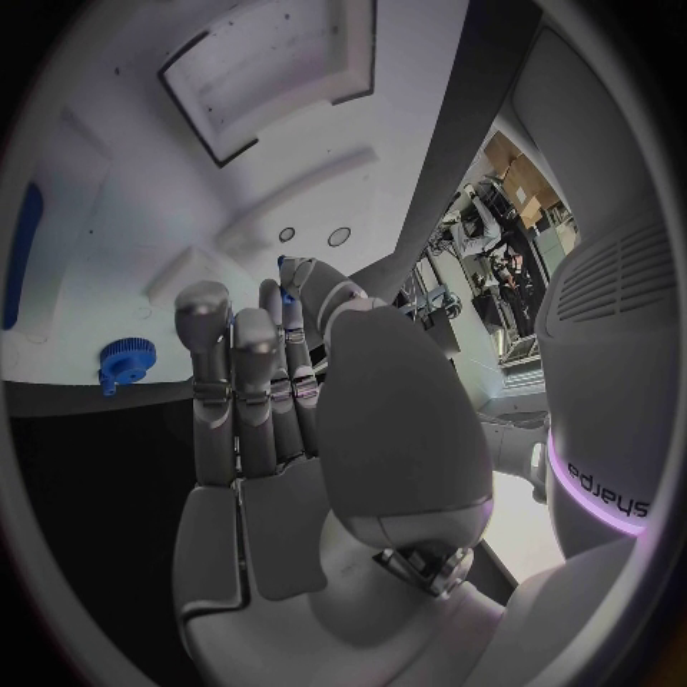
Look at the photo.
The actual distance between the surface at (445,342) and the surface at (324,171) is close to 1.6 m.
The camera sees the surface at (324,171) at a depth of 0.1 m.
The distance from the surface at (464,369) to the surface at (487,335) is 0.7 m.
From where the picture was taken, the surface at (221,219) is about 0.1 m away.
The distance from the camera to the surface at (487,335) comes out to 2.9 m.
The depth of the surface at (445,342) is 1.4 m.
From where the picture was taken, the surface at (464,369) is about 3.2 m away.
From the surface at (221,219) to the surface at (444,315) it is 1.6 m.
